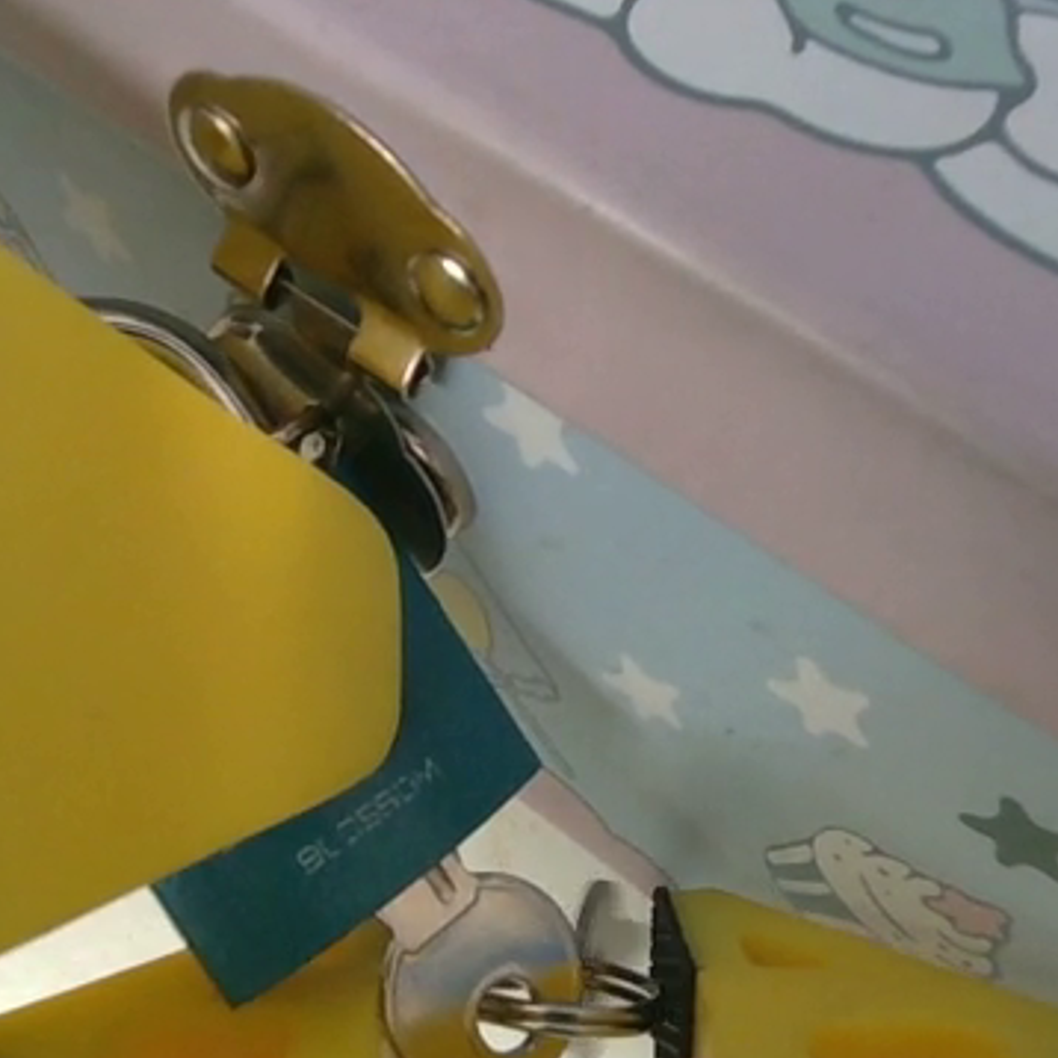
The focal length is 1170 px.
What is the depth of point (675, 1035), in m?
0.082
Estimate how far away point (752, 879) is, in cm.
10.1
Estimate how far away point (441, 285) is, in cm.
6.4
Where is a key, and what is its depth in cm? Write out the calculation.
Location: (468, 929)
Edges: (386, 983), (581, 971)
Size in the image = sqrt((581 - 386)**2 + (983 - 971)**2) = 195 px
True size ~ 1.3 cm
Depth = focal length * true size / size in the image = 1170 * 1.3 / 195 = 7.8 cm
